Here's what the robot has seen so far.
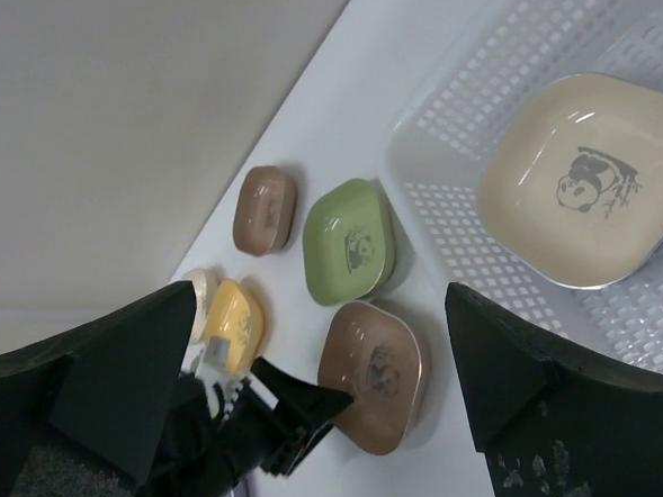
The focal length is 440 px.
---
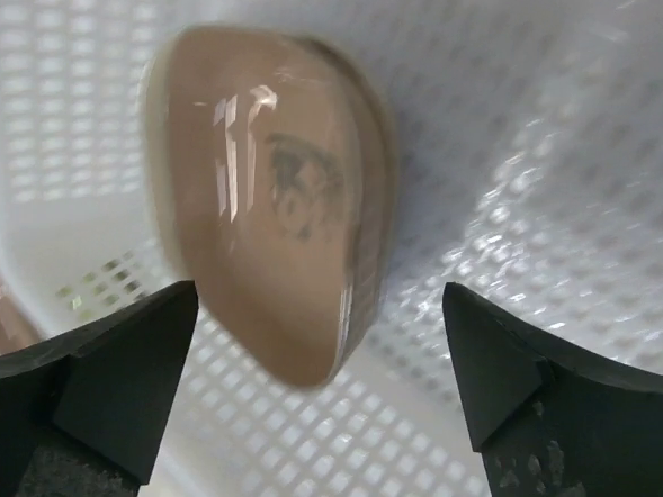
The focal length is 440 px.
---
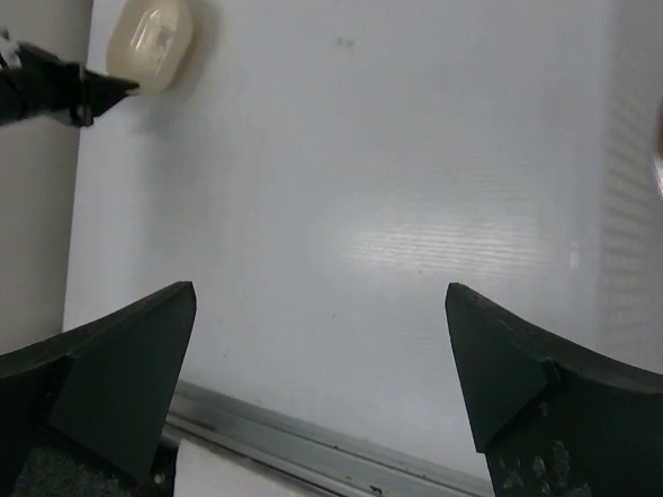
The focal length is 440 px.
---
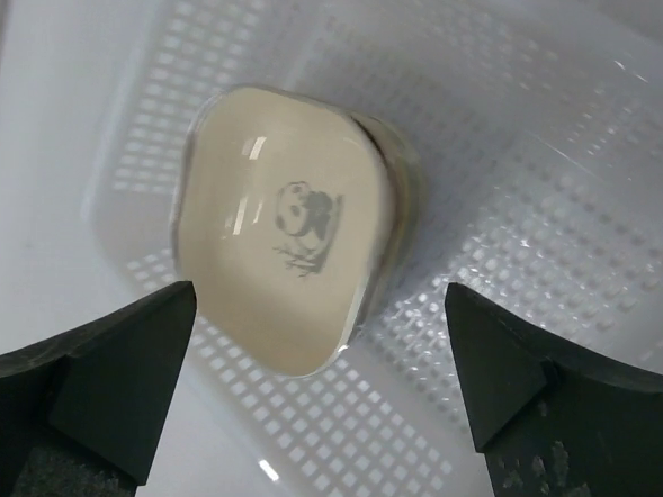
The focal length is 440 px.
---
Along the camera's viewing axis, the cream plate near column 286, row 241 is 0.275 metres out.
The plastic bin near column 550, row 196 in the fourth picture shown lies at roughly 0.246 metres from the camera.
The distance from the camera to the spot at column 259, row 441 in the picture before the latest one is 0.485 metres.
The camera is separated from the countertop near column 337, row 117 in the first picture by 0.625 metres.
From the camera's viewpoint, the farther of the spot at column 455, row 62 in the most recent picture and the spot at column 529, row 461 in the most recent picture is the spot at column 455, row 62 in the most recent picture.
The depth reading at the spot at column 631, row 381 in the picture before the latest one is 0.068 metres.
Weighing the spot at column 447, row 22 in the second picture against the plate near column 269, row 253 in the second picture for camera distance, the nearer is the spot at column 447, row 22 in the second picture.
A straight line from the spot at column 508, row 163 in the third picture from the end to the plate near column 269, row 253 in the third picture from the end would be 0.125 metres long.
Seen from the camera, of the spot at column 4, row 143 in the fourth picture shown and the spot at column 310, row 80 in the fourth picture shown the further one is the spot at column 4, row 143 in the fourth picture shown.
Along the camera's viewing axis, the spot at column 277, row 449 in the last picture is 0.256 metres out.
